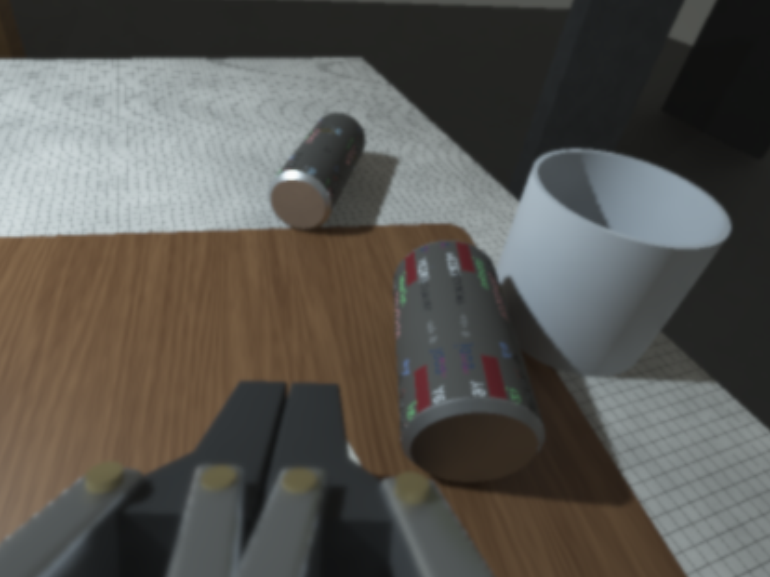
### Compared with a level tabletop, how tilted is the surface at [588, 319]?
89°

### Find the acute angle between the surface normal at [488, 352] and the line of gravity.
7°

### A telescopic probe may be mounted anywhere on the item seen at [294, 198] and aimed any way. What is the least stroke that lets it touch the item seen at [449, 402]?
93 millimeters

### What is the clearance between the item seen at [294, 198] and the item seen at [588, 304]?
132 millimeters

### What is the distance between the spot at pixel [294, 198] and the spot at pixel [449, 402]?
220 millimeters

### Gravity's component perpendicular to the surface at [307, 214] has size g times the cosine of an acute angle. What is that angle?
89°

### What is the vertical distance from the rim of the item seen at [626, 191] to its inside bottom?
97 millimeters

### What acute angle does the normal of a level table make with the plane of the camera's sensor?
41°

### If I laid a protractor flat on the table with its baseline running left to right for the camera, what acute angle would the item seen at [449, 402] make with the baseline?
89°

